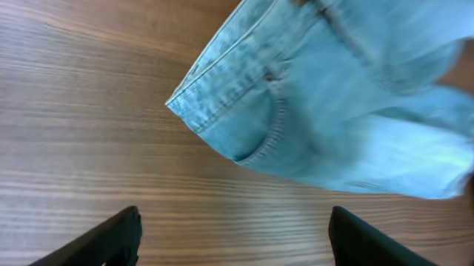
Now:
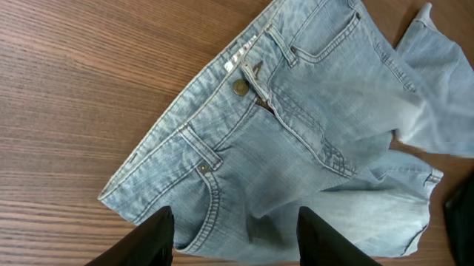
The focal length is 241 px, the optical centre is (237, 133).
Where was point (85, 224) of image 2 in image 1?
[84, 191]
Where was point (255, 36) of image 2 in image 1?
out of view
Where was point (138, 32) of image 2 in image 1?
out of view
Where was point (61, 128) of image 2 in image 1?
[45, 97]
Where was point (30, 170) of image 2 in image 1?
[21, 140]
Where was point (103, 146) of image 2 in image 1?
[90, 114]
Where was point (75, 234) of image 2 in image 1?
[75, 201]
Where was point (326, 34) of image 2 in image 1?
out of view
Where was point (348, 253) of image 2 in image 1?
on the gripper
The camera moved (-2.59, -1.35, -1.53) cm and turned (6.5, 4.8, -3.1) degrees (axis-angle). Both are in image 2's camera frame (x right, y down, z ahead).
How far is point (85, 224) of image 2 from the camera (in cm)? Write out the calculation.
Match in image 1: (84, 191)
Lens distortion: small
With the camera's turn undone = (84, 191) rotated by (-6.5, -4.8, 3.1) degrees = (44, 216)
Disparity in x = 44 - 85 = -41 px
Pixels from centre = 44 - 237 = -193 px
Depth = (focal length × move right - pixels from centre × move ahead) / disparity = (241 × (-2.59) - (-193) × (-1.53)) / (-41) = (-624.19 - 295.29) / (-41) = -919.48 / (-41) = 22.4 cm
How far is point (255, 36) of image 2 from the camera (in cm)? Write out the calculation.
Match in image 1: out of view, so can't triangulate
Depth ≈ 25.3 cm
